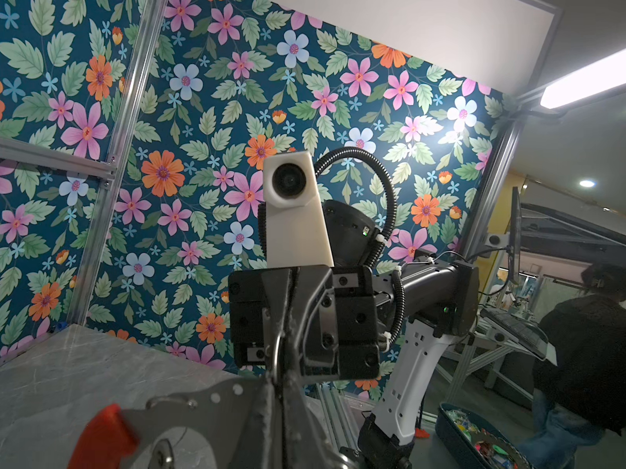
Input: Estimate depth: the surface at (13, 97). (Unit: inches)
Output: Around 14.5 in
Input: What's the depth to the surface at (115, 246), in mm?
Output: Around 679 mm
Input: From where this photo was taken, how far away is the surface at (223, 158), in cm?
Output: Around 71.1 cm
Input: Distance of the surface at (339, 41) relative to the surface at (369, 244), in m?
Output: Around 0.685 m
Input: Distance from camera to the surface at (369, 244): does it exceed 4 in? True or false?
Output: True
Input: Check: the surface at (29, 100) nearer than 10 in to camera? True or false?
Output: False
